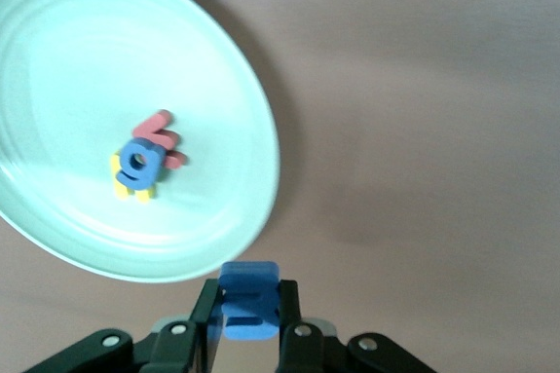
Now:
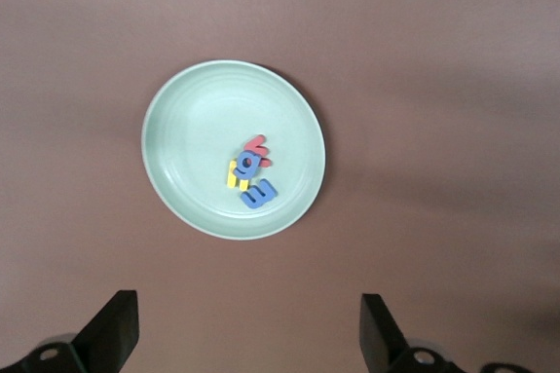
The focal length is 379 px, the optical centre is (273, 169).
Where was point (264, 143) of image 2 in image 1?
[170, 125]
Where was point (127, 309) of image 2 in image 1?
on the gripper
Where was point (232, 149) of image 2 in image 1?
[116, 132]
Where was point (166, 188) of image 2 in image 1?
[9, 196]
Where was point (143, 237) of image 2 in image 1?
[3, 260]
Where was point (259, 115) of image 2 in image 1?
[158, 72]
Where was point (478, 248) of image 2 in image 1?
[531, 304]
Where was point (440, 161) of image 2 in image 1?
[491, 167]
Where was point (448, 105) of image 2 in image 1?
[524, 63]
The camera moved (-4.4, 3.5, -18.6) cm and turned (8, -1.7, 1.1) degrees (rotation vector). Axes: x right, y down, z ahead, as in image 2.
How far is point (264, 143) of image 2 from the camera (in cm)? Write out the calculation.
Match in image 1: (170, 125)
Lens distortion: small
Corrected for the turn = (170, 125) rotated by (-8, 1.7, -1.1) degrees = (182, 180)
Disparity in x = 182 − 264 = -82 px
Pixels from centre = 182 − 273 = -91 px
Depth = (focal length × move right − pixels from centre × move ahead) / disparity = (379 × (-4.4) − (-91) × (-18.6)) / (-82) = (-1667.6 − 1692.6) / (-82) = -3360.2 / (-82) = 41.0 cm
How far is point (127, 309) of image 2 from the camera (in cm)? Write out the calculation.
Match in image 1: it moves with the camera, so can't triangulate
Depth ≈ 13.9 cm
